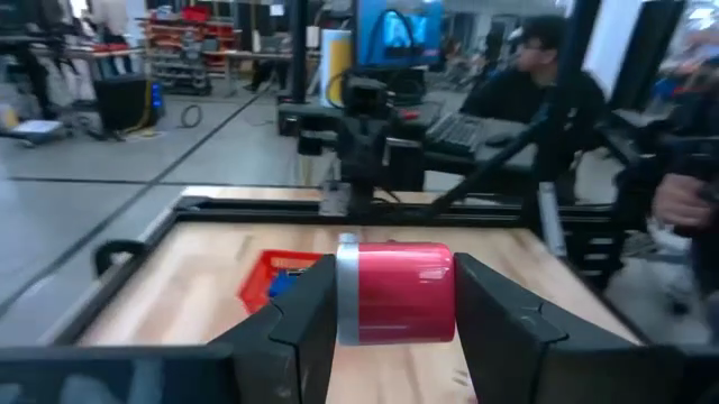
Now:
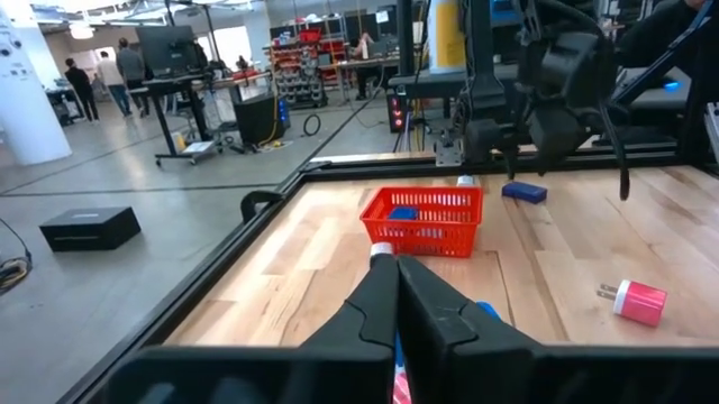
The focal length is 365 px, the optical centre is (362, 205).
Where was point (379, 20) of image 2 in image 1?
[273, 13]
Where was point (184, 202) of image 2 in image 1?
[15, 196]
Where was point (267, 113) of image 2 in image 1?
[137, 99]
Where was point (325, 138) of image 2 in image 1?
[206, 133]
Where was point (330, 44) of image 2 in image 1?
[218, 28]
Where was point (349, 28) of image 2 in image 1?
[241, 14]
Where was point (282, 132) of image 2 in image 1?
[154, 121]
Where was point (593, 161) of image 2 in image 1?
[459, 219]
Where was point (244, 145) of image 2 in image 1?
[104, 130]
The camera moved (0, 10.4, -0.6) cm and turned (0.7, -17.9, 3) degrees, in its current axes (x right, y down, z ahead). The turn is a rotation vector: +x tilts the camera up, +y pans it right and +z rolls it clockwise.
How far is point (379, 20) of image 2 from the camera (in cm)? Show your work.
Match in image 1: (273, 13)
Lens distortion: small
Corrected for the turn = (273, 13) rotated by (-0.7, 17.9, -3) degrees = (380, 26)
Parallax in y = 26 - 20 = 6 px, too small to triangulate
Depth ~ 495.9 cm
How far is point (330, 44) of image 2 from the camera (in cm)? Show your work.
Match in image 1: (218, 28)
Lens distortion: small
Corrected for the turn = (218, 28) rotated by (-0.7, 17.9, -3) degrees = (331, 50)
Parallax in y = 50 - 44 = 6 px, too small to triangulate
Depth ~ 500.0 cm
